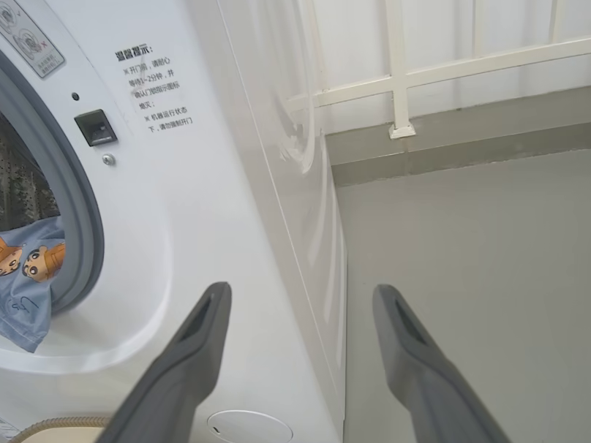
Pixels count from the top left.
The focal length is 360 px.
Question: How far off is point <542, 360> from whoever took this picture (mm)? Spell it out.
Answer: four hundred fifty-eight millimetres

Question: As seen in the photo, which lies farther from the camera: the white railing seen at <478, 60> or point <183, 264>?
Answer: the white railing seen at <478, 60>

Question: Let me know the depth of point <65, 149>. Use mm. Spell it out.
Answer: two hundred fifty-two millimetres

Question: How far is it from the white railing seen at <478, 60> over to point <186, 48> (mm)? Spell it out.
Answer: eight hundred forty-four millimetres

Question: Can you tell me which is farther away, point <241, 232> or point <186, 48>?
Answer: point <241, 232>

